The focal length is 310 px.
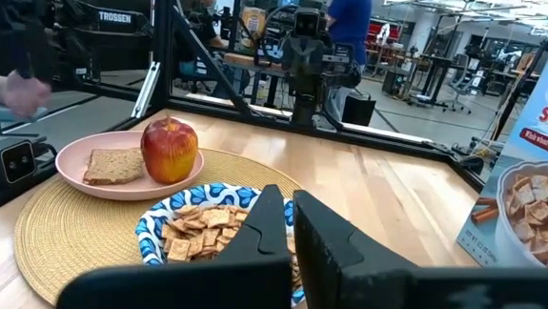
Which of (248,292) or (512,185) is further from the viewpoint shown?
(512,185)

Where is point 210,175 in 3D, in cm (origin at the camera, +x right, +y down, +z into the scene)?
(-10.2, 3.4, 49.3)

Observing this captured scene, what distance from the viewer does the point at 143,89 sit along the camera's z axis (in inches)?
28.51

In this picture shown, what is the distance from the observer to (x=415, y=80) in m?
4.78

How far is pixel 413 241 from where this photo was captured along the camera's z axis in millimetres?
436

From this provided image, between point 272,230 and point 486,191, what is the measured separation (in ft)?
1.47

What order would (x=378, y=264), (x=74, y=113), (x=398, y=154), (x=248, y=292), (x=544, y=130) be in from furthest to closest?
(x=398, y=154), (x=74, y=113), (x=544, y=130), (x=378, y=264), (x=248, y=292)

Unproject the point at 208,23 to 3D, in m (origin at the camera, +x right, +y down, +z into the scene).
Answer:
(-0.515, -1.024, 2.403)

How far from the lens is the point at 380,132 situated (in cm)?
89.3

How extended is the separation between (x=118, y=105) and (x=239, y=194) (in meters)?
0.51

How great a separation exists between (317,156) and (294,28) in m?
0.26

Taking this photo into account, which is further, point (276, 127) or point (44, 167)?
point (276, 127)

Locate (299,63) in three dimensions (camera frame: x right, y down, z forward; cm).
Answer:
(4.6, -16.5, 56.5)

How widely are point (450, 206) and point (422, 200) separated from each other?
2.01 inches

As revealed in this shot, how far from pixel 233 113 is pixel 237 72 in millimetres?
1685

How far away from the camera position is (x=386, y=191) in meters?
0.57

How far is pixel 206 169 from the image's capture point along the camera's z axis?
512 mm

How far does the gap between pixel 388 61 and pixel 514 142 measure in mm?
4806

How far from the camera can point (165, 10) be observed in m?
0.70

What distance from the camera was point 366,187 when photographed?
1.863ft

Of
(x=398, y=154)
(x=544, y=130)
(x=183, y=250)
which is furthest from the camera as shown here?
(x=398, y=154)

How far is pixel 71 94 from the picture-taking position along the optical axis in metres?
0.76

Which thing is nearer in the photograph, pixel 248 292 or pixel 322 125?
pixel 248 292
